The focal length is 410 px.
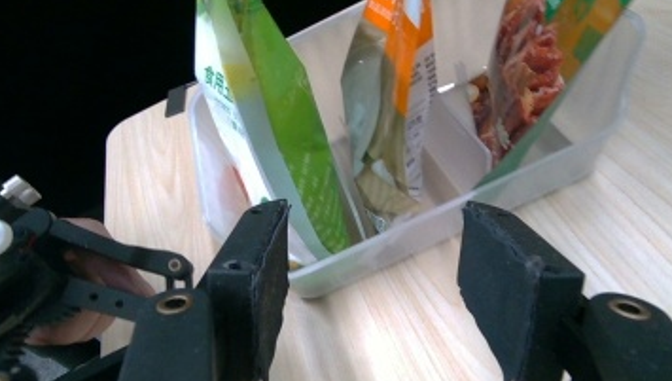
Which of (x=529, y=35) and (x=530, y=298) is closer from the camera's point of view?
(x=530, y=298)

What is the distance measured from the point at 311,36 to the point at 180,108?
215mm

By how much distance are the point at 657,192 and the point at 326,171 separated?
196 mm

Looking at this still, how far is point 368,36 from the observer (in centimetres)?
25.9

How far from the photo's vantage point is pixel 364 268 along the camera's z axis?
9.73 inches

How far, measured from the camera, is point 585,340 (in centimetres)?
6.8

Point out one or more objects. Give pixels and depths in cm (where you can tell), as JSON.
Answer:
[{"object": "clear plastic bin", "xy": [540, 167]}, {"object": "green pouch", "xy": [279, 116]}, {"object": "orange-and-white pouch", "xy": [392, 95], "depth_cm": 19.6}, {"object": "taller red-and-green pouch", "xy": [540, 59], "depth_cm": 20.2}]

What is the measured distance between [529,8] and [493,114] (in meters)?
0.06

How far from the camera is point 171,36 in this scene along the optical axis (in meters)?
0.82

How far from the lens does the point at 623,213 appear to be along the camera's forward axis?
0.24 m

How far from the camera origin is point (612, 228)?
9.32 inches

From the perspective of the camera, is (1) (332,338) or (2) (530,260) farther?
(1) (332,338)

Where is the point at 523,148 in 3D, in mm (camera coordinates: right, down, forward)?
(90, -20, 198)

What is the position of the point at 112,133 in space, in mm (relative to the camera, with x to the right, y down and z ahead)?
(-246, -62, 451)

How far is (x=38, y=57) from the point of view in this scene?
78.4 cm

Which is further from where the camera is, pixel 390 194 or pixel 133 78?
pixel 133 78

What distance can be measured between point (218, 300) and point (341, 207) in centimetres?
17.1

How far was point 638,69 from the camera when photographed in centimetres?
29.8
